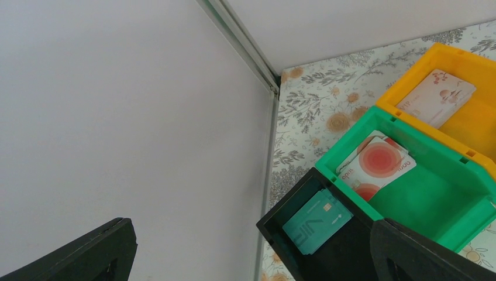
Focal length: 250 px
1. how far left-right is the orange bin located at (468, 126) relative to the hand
right by 30.4 centimeters
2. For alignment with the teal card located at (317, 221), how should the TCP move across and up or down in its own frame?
right by 10.0 centimeters, down by 20.2 centimeters
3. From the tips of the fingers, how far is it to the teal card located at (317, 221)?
around 31.8 centimeters
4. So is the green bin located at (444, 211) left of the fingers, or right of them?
right
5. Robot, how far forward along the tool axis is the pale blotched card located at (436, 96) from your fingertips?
around 27.5 centimeters
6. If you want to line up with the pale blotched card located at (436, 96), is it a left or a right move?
right
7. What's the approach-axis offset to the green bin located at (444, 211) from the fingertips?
around 19.2 centimeters
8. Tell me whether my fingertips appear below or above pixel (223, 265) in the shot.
above
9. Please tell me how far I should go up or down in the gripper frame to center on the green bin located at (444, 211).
down by 15.3 centimeters
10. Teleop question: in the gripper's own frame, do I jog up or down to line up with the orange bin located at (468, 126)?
down
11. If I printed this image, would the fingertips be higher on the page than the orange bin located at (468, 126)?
no
